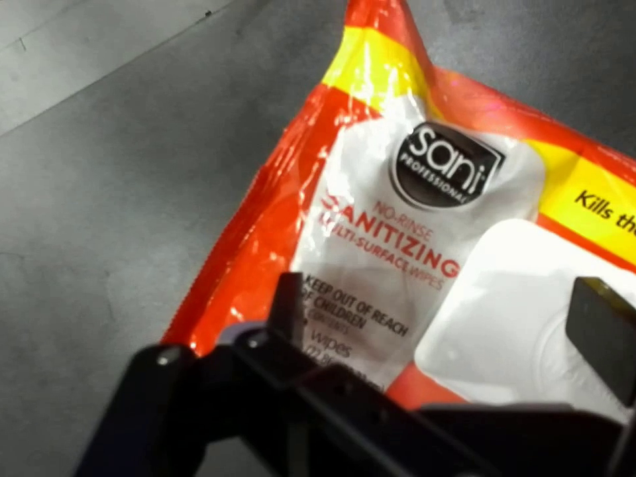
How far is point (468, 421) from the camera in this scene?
0.091m

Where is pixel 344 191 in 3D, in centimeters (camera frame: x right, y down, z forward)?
(0.9, -1.5, 15.8)

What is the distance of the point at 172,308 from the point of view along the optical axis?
22.2cm

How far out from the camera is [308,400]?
0.089 m

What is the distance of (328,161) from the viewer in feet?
0.530

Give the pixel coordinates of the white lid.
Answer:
(499, 324)

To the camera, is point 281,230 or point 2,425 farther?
point 2,425

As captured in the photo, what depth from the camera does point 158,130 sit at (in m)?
0.220

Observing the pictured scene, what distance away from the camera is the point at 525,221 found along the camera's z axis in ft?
0.510

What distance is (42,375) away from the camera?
0.232m

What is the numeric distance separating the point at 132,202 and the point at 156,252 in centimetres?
2.5

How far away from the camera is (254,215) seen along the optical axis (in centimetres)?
18.1

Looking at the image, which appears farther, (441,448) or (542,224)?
(542,224)

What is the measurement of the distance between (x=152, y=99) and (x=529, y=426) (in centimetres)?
19.8

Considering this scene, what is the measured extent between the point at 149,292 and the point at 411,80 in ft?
0.482

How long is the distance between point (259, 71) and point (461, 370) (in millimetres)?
147

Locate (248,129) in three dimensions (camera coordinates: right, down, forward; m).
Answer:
(-0.030, -0.048, 0.214)

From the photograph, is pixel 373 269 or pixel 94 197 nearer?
pixel 373 269
